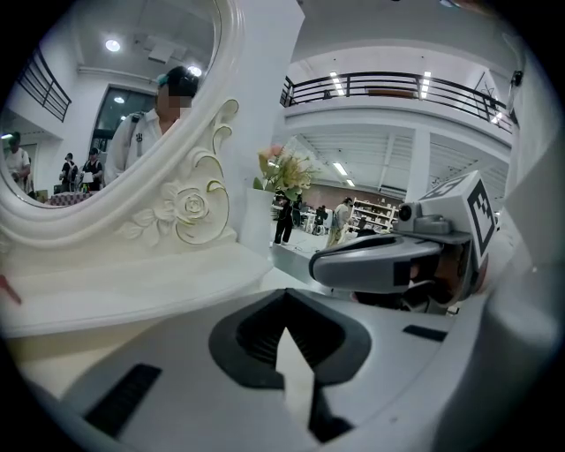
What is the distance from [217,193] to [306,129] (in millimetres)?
2694

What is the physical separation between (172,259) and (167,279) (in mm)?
62

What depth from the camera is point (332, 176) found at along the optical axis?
13.249ft

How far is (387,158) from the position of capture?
2478 millimetres

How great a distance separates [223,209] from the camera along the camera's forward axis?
27.7 cm

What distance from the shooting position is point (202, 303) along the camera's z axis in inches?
5.68

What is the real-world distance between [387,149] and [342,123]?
1.342 m

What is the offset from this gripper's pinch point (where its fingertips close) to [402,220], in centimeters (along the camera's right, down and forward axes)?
(12.4, -5.9, 0.8)

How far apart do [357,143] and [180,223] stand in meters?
3.468

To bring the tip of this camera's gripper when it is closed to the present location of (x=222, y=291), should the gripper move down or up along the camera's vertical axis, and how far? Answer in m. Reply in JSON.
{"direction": "down", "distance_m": 0.041}

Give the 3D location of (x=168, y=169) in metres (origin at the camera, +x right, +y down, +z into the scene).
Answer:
(-0.181, -0.088, 0.164)

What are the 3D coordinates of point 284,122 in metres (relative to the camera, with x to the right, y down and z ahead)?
(0.043, -2.102, 2.318)

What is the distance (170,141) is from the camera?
5.86 inches

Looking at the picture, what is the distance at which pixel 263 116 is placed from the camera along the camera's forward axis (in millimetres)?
328

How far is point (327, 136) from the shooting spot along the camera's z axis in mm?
2636

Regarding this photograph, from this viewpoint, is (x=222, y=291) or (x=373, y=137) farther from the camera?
(x=373, y=137)

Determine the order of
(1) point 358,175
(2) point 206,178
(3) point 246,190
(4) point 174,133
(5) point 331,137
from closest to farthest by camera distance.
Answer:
1. (4) point 174,133
2. (2) point 206,178
3. (3) point 246,190
4. (5) point 331,137
5. (1) point 358,175

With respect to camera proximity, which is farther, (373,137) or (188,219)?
(373,137)

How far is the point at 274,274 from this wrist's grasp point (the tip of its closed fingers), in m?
0.298

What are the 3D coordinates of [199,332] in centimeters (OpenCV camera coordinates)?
(-13.7, 17.8, 16.3)

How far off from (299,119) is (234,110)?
8.722ft

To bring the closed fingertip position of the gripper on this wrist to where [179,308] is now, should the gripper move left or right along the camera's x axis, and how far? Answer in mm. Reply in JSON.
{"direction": "left", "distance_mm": 133}

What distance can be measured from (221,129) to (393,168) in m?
4.326

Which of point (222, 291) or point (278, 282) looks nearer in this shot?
point (222, 291)

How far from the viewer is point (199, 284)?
0.165 meters

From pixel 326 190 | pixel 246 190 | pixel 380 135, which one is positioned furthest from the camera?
pixel 326 190

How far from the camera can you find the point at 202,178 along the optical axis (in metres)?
0.226
